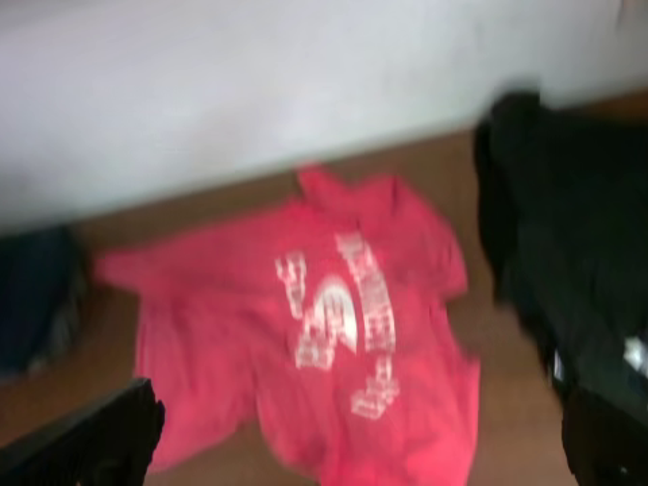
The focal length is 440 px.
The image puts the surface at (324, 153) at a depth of 77.6 cm.
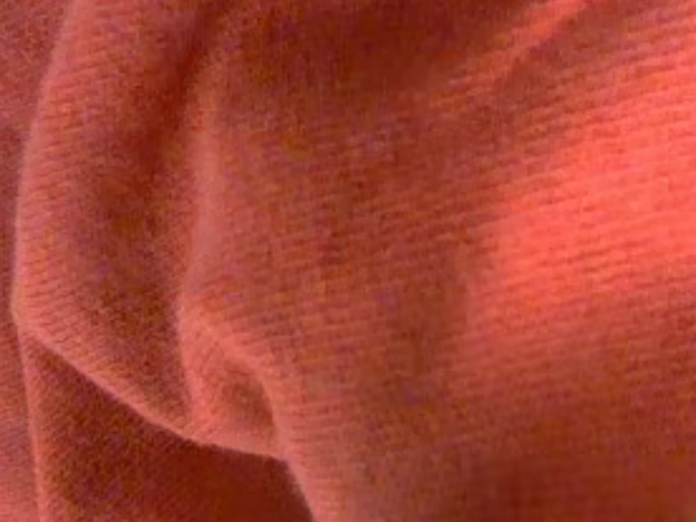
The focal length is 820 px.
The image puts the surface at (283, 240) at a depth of 8.5 cm.
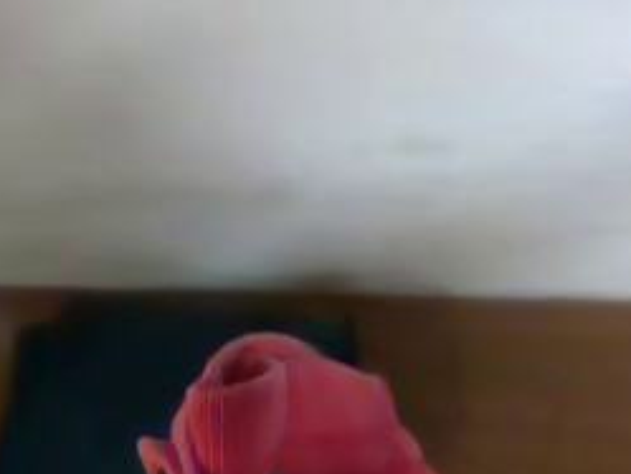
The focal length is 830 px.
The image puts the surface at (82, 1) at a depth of 49.7 cm.
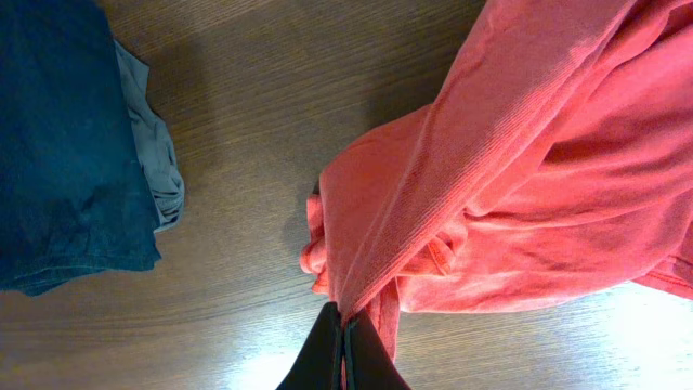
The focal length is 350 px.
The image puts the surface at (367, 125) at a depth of 30.6 cm.
